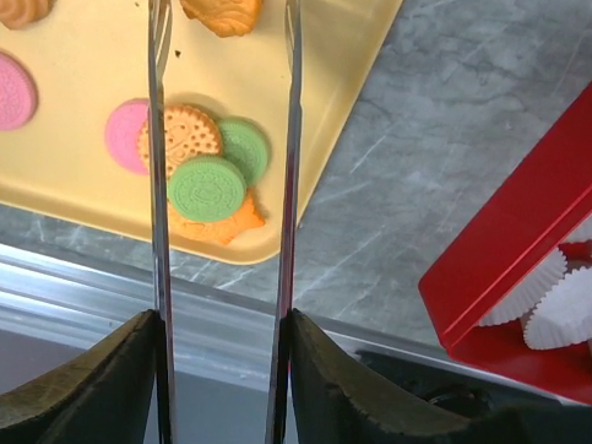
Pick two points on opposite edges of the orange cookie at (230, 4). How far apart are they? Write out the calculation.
Physical span ≈ 3.9 cm
Edge pixels: (182, 4), (261, 4)
Span in pixels = 261 - 182 = 79 px
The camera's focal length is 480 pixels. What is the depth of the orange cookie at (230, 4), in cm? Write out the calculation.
Depth = focal length × physical span / span in pixels = 480 × 3.9 / 79 = 23.7 cm
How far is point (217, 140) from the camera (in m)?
0.265
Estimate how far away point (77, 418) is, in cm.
7.9
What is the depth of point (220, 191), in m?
0.275
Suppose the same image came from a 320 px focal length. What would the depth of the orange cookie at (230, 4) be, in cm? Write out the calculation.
Depth = focal length × physical span / span in pixels = 320 × 3.9 / 79 = 15.8 cm
